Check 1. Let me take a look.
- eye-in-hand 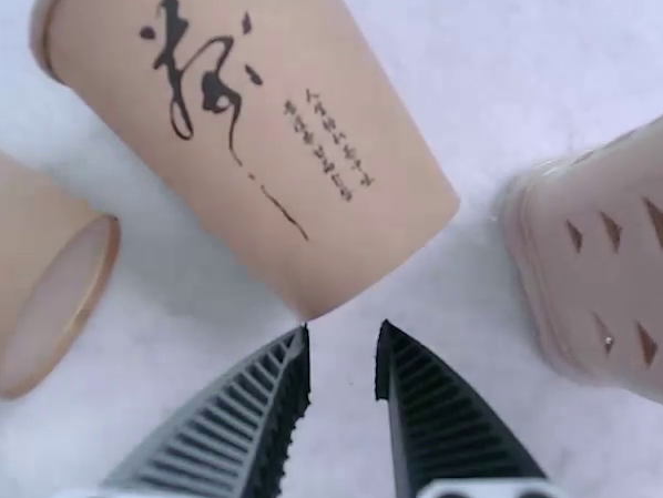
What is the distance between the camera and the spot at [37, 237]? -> 0.115 m
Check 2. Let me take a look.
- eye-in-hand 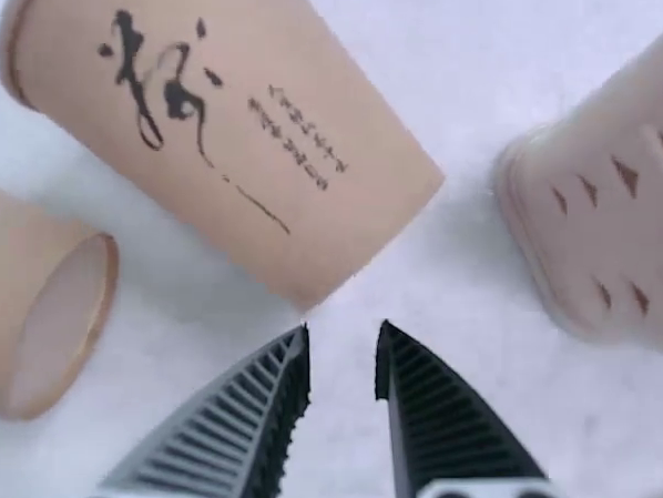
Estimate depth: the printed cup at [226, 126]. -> 0.103 m
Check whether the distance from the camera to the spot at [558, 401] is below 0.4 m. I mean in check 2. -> Yes
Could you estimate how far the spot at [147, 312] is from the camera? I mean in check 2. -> 0.156 m
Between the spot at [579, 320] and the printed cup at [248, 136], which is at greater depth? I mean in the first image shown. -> The spot at [579, 320]
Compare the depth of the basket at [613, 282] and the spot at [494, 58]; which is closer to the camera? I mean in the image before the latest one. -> The basket at [613, 282]
